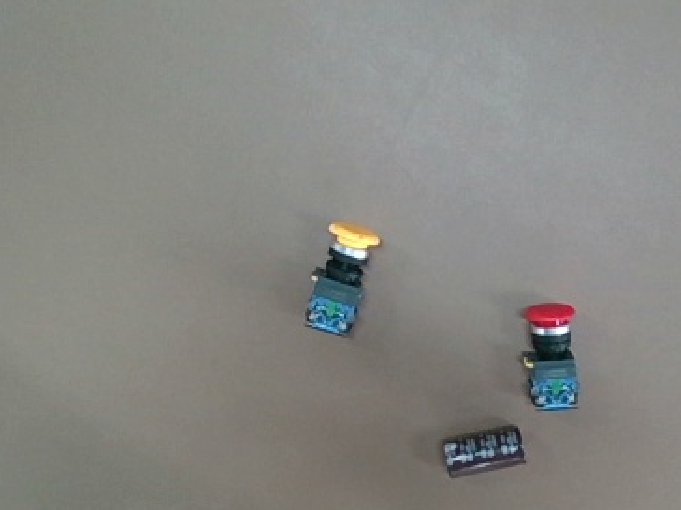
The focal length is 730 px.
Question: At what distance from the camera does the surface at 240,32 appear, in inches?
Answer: Roughly 22.3 inches from the viewpoint.

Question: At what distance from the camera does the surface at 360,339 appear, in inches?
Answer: Roughly 22.6 inches from the viewpoint.

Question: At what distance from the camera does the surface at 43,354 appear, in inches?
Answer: Roughly 24.1 inches from the viewpoint.

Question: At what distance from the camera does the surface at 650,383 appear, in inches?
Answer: Roughly 21.4 inches from the viewpoint.

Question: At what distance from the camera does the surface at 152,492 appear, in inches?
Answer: Roughly 24.0 inches from the viewpoint.

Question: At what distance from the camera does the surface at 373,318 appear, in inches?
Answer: Roughly 22.4 inches from the viewpoint.

